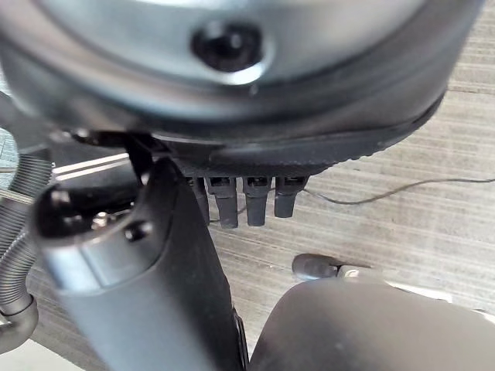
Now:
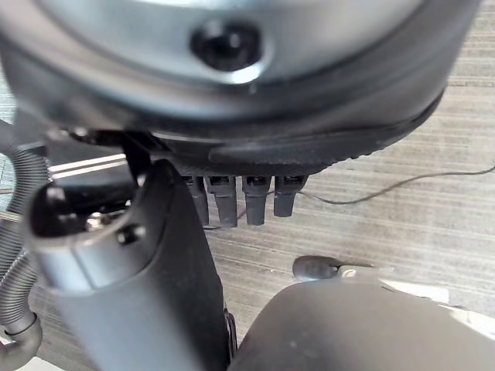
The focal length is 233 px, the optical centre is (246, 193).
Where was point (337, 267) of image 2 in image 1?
[338, 267]
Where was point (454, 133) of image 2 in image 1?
[463, 140]
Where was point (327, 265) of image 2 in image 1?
[327, 264]
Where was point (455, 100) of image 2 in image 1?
[465, 106]
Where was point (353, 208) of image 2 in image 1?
[357, 209]
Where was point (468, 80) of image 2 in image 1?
[480, 87]
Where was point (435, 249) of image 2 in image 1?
[435, 254]
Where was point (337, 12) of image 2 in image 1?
moved
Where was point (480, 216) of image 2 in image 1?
[483, 224]
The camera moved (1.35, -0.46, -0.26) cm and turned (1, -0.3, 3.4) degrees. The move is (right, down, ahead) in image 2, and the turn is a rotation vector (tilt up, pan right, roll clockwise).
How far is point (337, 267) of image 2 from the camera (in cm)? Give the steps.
Match in image 1: (338, 267)
Lens distortion: small
Corrected for the turn = (338, 267) rotated by (-1, 0.3, -3.4) degrees = (344, 266)
Parallax in x = 344 - 337 = 7 px, too small to triangulate
Depth: about 57.9 cm
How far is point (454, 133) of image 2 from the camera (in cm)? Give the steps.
Match in image 1: (463, 140)
Lens distortion: small
Corrected for the turn = (463, 140) rotated by (-1, 0.3, -3.4) degrees = (461, 131)
Parallax in x = 461 - 454 = 7 px, too small to triangulate
Depth: about 51.4 cm
